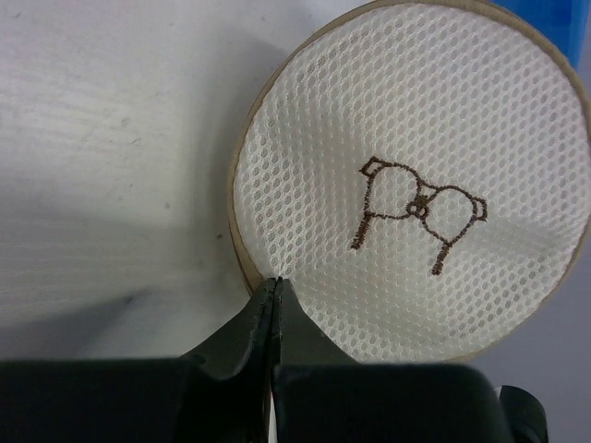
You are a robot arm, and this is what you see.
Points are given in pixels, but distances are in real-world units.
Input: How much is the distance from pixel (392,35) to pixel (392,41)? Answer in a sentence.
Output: The distance from pixel (392,35) to pixel (392,41) is 0.2 cm.
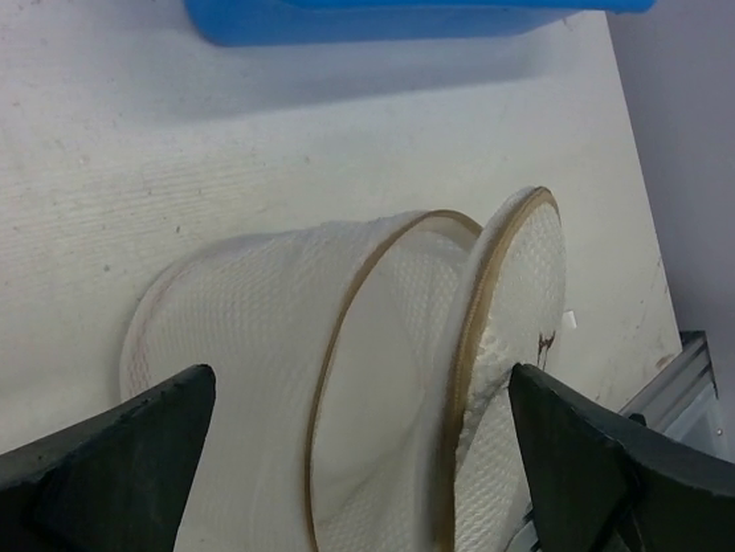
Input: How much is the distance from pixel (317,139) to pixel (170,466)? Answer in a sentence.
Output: The distance from pixel (317,139) to pixel (170,466) is 28.6 cm.
